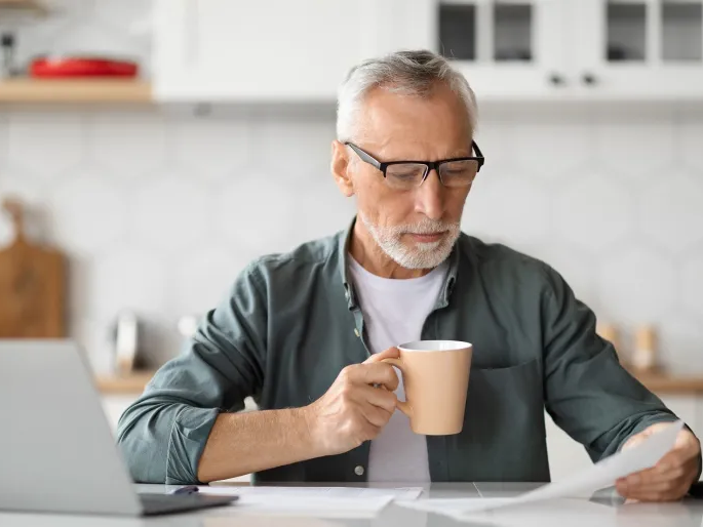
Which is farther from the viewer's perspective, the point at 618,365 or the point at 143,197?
the point at 143,197

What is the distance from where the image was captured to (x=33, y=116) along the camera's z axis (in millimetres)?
2905

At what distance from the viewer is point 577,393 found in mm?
1475

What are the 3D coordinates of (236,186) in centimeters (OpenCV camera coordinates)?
(-36, -24, 289)

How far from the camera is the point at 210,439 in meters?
1.27

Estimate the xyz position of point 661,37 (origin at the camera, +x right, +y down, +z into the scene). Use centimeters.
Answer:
(84, -62, 252)

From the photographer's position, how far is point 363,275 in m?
1.62

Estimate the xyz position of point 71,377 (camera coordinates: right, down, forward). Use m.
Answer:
(-0.27, 0.11, 0.88)

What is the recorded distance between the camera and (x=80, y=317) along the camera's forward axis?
291 cm

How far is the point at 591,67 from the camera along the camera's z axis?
2509 millimetres

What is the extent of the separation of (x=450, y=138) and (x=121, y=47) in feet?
5.74

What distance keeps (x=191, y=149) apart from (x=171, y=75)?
1.28 ft

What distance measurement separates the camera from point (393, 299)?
159 cm

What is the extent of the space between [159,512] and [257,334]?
59 cm

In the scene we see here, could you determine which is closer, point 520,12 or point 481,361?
point 481,361

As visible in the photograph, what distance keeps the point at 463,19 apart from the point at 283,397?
1.43m

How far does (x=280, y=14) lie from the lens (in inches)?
99.0

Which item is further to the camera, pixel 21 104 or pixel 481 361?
pixel 21 104

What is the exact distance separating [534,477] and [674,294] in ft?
5.01

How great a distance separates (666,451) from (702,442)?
1.55m

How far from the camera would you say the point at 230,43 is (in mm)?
2518
